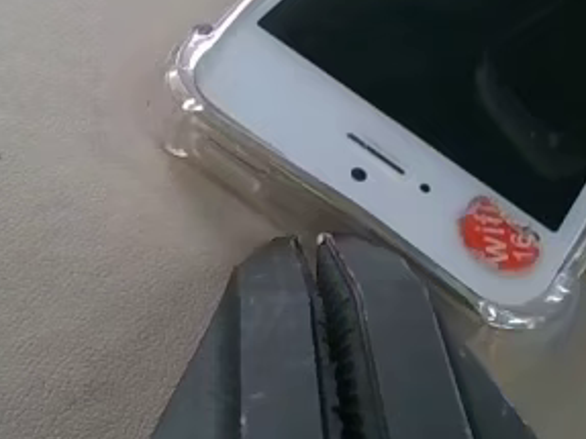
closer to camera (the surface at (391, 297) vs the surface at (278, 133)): the surface at (391, 297)
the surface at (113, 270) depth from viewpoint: 10 cm
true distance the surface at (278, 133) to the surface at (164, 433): 5 cm
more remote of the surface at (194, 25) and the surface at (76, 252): the surface at (194, 25)
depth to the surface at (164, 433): 7 cm
